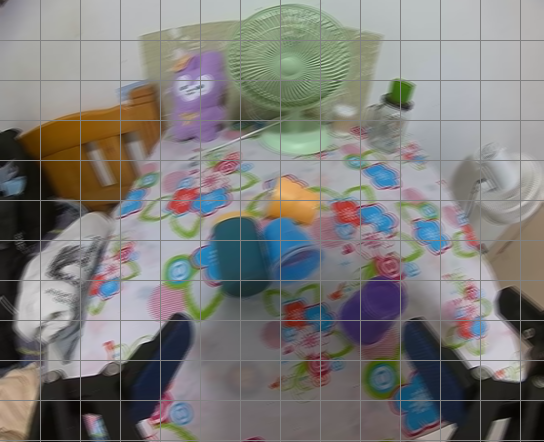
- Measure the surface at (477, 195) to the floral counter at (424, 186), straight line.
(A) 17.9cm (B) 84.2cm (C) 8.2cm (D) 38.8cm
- (D)
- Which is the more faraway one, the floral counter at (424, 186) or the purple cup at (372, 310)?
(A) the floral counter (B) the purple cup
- (A)
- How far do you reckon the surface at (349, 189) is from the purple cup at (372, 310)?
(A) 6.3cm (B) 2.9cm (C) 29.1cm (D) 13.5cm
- (C)
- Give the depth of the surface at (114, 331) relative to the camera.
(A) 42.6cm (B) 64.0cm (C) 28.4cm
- (C)
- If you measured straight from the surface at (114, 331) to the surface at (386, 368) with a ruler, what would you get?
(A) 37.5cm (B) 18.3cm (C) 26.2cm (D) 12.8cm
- (A)
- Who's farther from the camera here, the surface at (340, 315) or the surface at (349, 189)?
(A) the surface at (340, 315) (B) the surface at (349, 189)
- (B)
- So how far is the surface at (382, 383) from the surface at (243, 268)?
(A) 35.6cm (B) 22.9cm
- (B)
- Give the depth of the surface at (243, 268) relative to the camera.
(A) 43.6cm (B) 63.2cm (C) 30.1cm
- (C)
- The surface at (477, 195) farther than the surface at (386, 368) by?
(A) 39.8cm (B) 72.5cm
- (A)
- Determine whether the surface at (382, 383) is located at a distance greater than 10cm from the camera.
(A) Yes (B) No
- (A)
